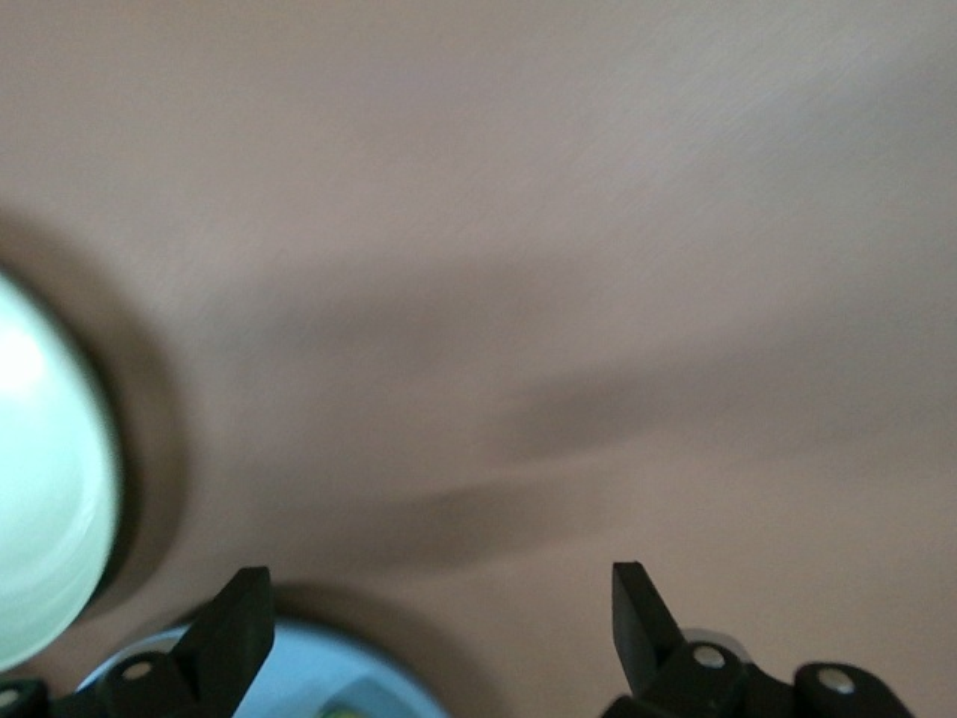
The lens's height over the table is 22 cm.
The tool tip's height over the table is 8 cm.
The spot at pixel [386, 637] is 0 cm above the table.
